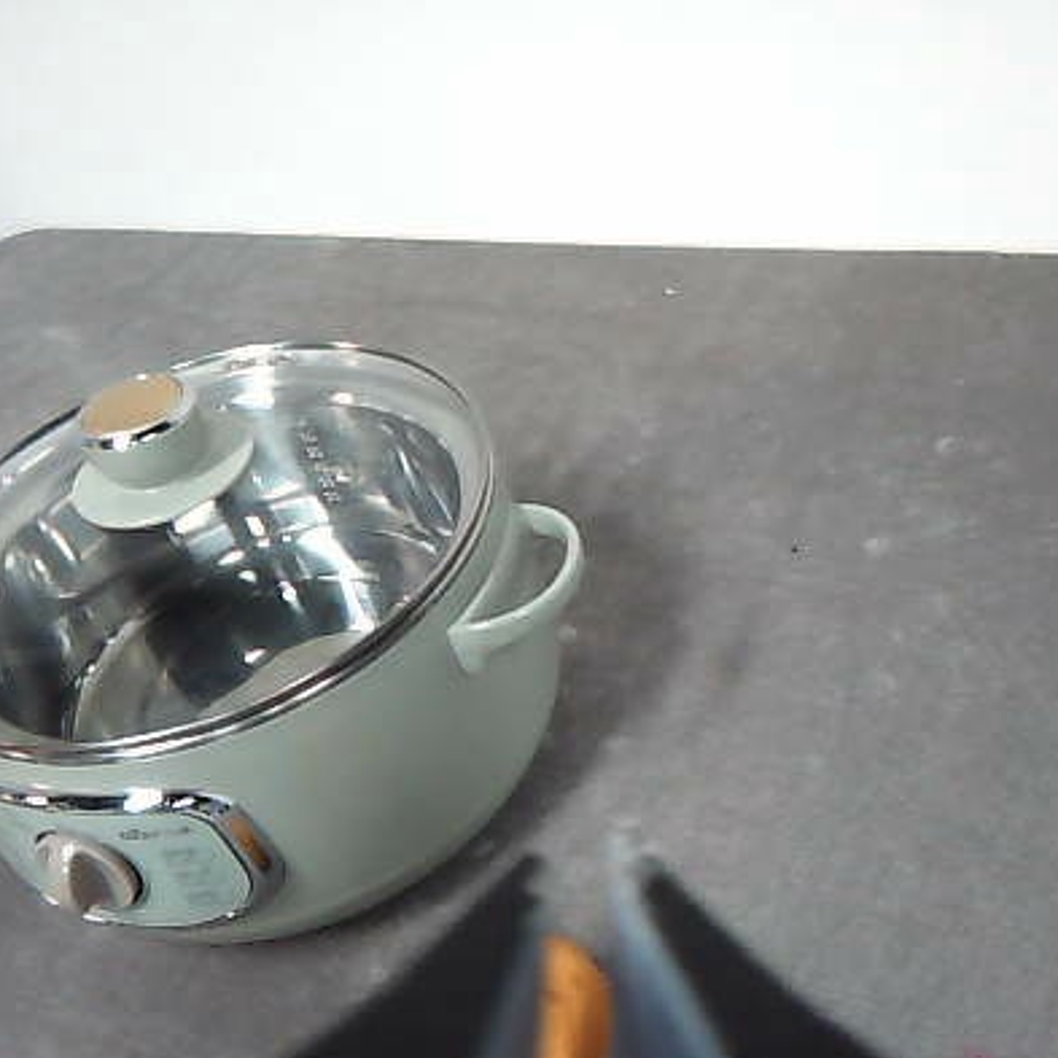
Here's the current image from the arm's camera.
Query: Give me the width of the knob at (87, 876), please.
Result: 3.7 cm.
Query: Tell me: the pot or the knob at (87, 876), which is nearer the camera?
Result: The knob.
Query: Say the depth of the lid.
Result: 52.7 cm.
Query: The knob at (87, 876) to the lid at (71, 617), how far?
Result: 14.3 cm.
